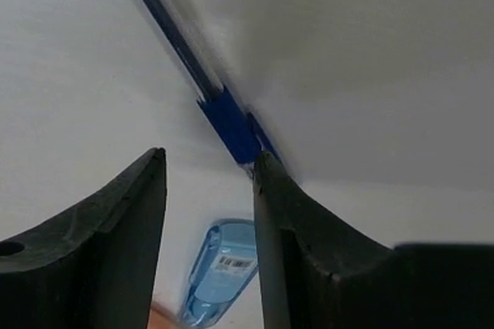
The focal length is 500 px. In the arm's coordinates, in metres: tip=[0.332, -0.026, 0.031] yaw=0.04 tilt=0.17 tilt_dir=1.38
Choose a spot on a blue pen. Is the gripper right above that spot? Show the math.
Blue pen: at (147, 1)
Spot straight below the gripper: (207, 130)
Error right in the picture ≈ -0.014 m
Error up in the picture ≈ 0.046 m
Picture right, in the arm's axes = (cos(yaw), sin(yaw)) = (cos(0.04), sin(0.04)) = (0.999, 0.040)
Picture up, in the arm's axes = (-sin(yaw), cos(yaw)) = (-0.040, 0.999)
Move = error right × picture right + error up × picture up = -0.014 × (0.999, 0.040) + 0.046 × (-0.040, 0.999) = (-0.016, 0.045) m
New position = tip + move = (0.332, -0.026) + (-0.016, 0.045) = (0.316, 0.019) m
Distance to move = √((-0.016)² + 0.045²) = 0.048 m
Lined up (within 0.02 m)? 0.048 ≥ 0.02, so no
